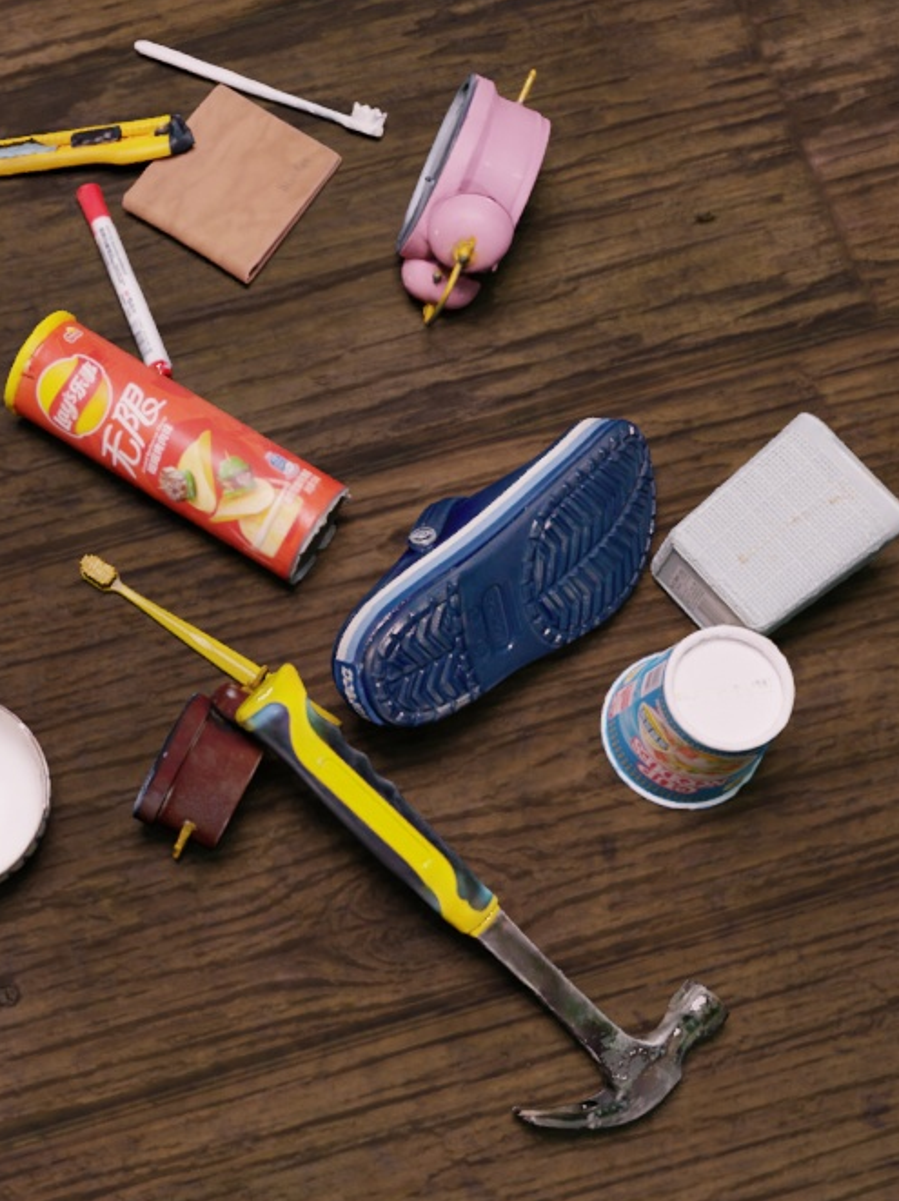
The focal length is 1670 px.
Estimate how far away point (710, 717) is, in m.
0.90
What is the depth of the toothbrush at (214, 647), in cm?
101.9
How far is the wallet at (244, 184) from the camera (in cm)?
110.1
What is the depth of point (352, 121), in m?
1.11
